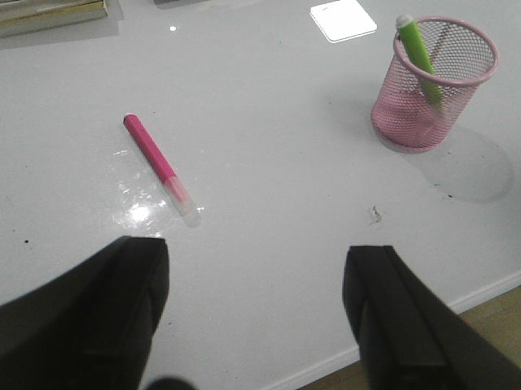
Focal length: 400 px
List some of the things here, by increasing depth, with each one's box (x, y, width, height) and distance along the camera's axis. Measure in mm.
green marker: [396, 14, 47, 95]; 347 mm
pink marker: [123, 114, 78, 114]; 375 mm
pink mesh pen holder: [371, 17, 127, 134]; 378 mm
white square paper: [310, 0, 67, 43]; 527 mm

